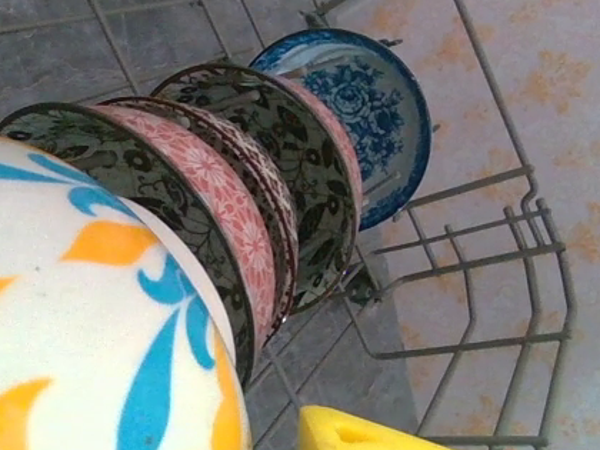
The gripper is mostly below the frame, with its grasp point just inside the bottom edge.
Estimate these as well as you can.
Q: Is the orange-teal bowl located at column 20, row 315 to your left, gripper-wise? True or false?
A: True
